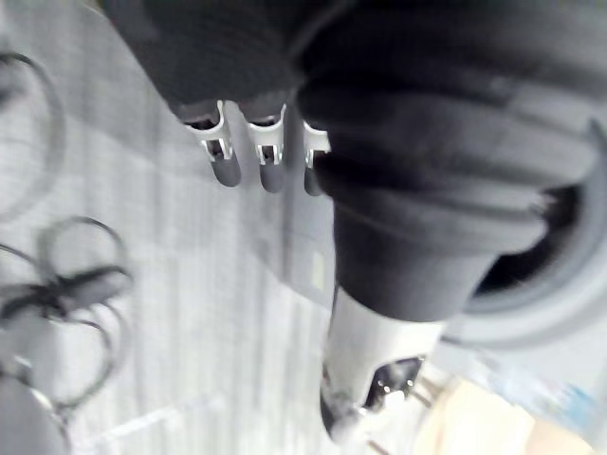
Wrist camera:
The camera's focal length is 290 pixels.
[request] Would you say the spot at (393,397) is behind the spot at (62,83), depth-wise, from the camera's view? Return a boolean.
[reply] false
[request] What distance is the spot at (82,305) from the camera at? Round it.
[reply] 0.52 meters
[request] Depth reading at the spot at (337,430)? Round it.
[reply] 0.08 meters
